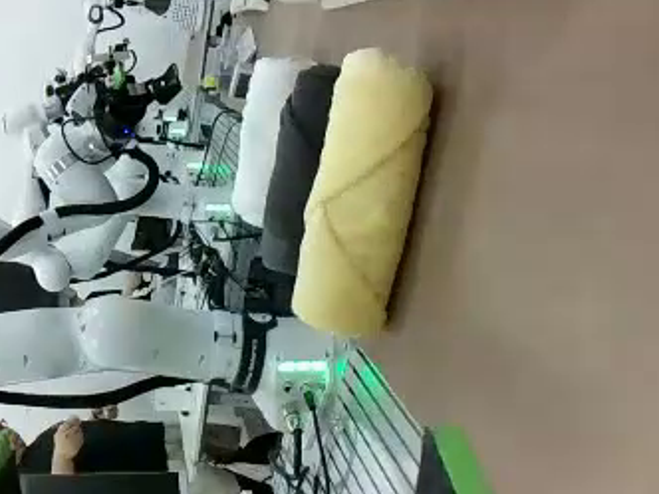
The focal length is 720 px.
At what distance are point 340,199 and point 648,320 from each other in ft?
0.962

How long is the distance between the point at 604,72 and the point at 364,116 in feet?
0.707

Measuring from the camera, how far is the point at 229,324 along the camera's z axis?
1097 millimetres

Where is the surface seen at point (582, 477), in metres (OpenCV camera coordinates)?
(0.130, 0.114, 0.335)

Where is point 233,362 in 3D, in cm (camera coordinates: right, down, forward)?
(-14.7, 17.8, 109.0)

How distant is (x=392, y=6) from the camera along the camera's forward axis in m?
0.681

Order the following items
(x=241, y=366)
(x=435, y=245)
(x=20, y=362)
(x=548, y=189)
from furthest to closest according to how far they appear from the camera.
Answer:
(x=241, y=366) → (x=20, y=362) → (x=435, y=245) → (x=548, y=189)

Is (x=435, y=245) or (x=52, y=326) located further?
(x=52, y=326)

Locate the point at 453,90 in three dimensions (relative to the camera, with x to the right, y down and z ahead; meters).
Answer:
(0.097, -0.119, 0.536)

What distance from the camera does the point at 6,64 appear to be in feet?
13.056

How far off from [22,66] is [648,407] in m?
4.394

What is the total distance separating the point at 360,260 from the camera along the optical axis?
563 mm

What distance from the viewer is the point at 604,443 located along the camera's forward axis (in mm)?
324

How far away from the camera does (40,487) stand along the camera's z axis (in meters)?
1.381

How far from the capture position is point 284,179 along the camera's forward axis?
72.9 centimetres

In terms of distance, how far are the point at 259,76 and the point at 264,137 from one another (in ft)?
0.266

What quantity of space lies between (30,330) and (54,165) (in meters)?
0.310

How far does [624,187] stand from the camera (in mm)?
339

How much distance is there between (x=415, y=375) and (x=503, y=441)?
13.2cm

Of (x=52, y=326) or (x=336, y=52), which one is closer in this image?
(x=336, y=52)

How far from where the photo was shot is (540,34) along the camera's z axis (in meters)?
0.422

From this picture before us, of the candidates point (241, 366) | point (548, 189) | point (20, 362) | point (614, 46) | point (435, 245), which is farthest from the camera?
point (241, 366)

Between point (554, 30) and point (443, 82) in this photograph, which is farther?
point (443, 82)
